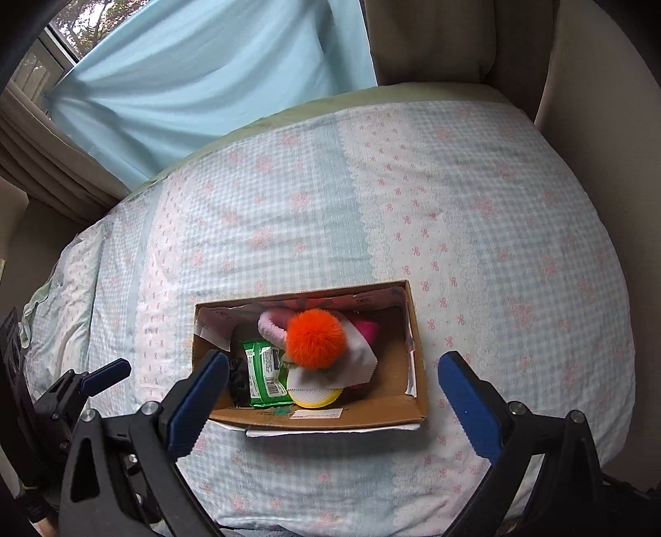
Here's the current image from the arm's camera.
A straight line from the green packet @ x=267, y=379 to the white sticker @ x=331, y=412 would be 11 centimeters long.
